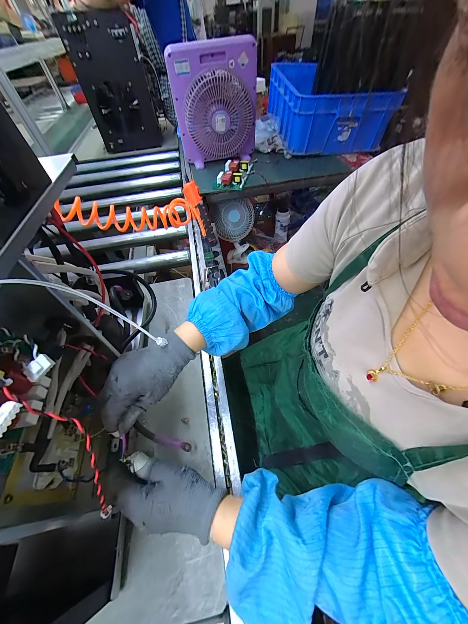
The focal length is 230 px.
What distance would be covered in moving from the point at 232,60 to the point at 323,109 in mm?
363

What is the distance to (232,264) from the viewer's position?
1.195 m

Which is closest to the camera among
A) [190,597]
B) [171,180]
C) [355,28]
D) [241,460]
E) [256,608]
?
[256,608]

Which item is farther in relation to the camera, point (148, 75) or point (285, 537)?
point (148, 75)

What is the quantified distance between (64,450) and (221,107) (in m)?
1.079

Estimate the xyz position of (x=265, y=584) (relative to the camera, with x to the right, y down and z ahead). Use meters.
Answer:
(0.031, 0.266, 0.220)

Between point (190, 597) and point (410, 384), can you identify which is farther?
point (190, 597)

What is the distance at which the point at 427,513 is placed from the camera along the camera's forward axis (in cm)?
20.6

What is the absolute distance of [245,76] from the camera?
817mm

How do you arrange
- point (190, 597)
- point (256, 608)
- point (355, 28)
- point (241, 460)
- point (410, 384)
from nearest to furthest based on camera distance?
point (410, 384) → point (256, 608) → point (190, 597) → point (241, 460) → point (355, 28)

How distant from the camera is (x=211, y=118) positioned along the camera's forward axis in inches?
32.31

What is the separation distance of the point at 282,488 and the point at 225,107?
45.72 inches

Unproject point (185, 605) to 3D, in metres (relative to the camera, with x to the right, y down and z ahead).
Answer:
(-0.062, 0.374, 0.288)

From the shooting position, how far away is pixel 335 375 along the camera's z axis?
0.253m

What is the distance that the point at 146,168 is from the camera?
1.075m

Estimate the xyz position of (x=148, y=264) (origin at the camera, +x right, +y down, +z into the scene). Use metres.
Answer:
(-0.267, -0.150, 0.709)

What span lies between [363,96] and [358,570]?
1.249 meters

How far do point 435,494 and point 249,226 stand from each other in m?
1.049

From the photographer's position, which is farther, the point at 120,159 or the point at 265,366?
the point at 120,159

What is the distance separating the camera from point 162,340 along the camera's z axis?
30.7 centimetres

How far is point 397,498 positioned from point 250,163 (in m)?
1.067

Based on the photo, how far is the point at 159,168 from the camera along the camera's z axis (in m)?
1.086

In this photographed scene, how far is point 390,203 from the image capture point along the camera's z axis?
0.202 meters
